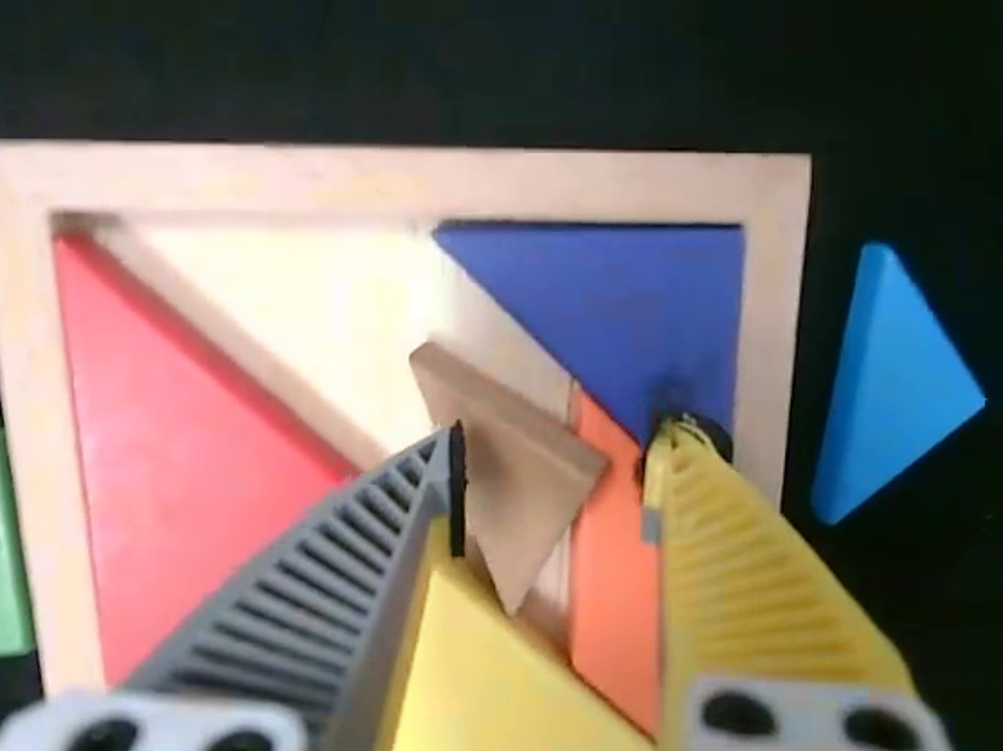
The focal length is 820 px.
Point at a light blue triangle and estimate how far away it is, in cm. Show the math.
Location: (894, 377)
Edge pixels: (834, 379), (983, 410)
Span in the image = √((983 - 834)² + (410 - 379)²) = 152 px
True span ≈ 2.4 cm
Distance from the camera = focal length · true span / span in the image = 820 · 2.4 / 152 = 12.9 cm
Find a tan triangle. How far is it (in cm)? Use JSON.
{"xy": [510, 492], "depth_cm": 12.7}
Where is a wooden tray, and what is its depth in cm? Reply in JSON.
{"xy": [382, 179], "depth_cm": 11.6}
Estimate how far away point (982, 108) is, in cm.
12.0
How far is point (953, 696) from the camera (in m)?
0.15
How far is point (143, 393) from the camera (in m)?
0.12
